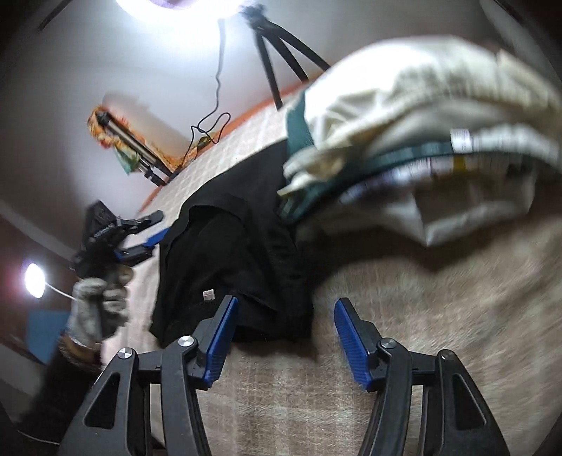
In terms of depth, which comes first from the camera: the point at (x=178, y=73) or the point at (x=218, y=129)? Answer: The point at (x=178, y=73) is in front.
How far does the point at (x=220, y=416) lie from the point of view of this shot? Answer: Estimated at 16.5 cm.
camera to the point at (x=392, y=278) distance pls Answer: It's about 13.0 cm away.
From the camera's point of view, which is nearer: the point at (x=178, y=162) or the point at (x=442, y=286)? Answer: The closer one is the point at (x=442, y=286).
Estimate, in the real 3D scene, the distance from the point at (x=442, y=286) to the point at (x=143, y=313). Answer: Approximately 45.5 cm.
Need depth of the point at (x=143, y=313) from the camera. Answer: Approximately 34.3 cm.
